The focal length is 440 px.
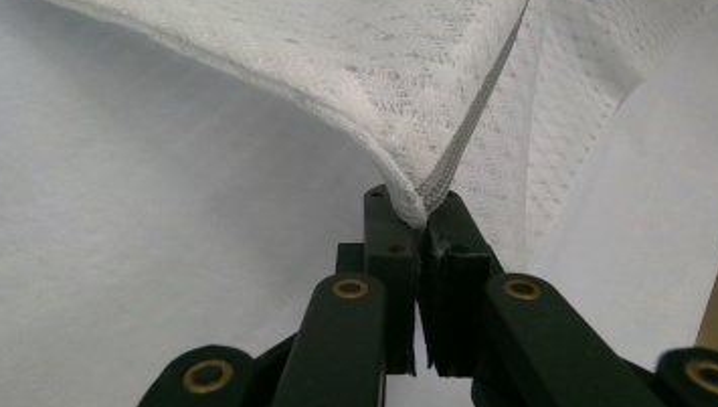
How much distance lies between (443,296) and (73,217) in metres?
0.091

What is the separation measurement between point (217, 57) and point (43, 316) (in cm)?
7.2

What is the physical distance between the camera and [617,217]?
0.165 m

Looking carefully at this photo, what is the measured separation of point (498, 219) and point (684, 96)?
12.6cm

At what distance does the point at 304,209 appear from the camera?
0.125 m

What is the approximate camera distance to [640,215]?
16.9cm

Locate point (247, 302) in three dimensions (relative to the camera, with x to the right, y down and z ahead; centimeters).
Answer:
(-2.9, 2.6, 11.5)

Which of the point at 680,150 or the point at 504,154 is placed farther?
the point at 680,150

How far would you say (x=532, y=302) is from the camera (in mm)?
68

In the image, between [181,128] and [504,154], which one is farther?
[504,154]

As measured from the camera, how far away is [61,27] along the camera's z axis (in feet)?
0.386

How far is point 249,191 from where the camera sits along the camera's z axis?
0.122m

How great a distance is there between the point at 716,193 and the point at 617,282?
0.247 ft

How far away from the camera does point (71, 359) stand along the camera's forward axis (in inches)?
3.93

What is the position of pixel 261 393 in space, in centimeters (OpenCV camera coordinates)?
(-1.3, 2.6, 6.0)

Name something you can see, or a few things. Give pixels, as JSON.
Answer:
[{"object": "mesh", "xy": [340, 41]}]

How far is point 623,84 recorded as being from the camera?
0.180m

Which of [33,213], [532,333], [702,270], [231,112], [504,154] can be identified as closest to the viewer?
[532,333]
